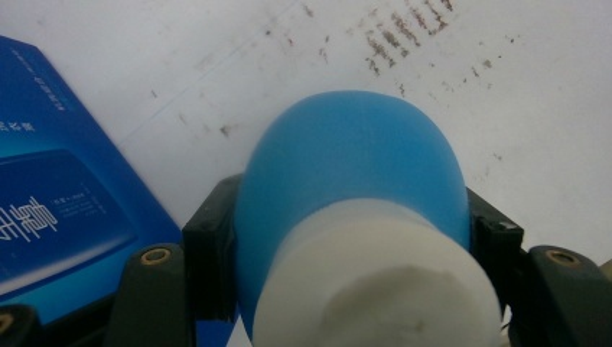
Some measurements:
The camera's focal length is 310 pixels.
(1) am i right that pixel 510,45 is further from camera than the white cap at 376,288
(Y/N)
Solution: Y
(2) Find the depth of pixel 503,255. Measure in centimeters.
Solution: The depth is 7.6 centimeters.
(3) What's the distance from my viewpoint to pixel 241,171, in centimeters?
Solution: About 23.7 centimeters.
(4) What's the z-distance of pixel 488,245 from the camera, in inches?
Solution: Roughly 3.0 inches from the viewpoint.
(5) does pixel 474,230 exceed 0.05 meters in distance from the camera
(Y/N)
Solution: Y
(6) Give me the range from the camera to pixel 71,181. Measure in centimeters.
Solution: About 17.3 centimeters.
